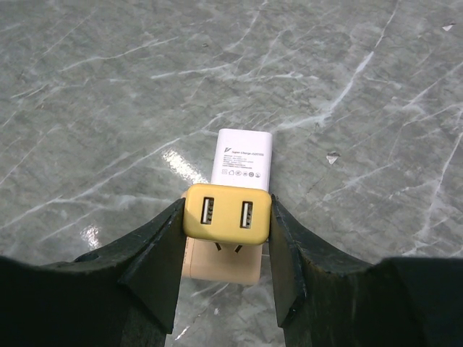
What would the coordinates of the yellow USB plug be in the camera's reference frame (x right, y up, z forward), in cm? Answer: [-0.7, -1.9, 12.9]
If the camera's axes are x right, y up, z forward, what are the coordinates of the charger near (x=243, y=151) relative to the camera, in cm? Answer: [0.5, 1.6, 22.5]
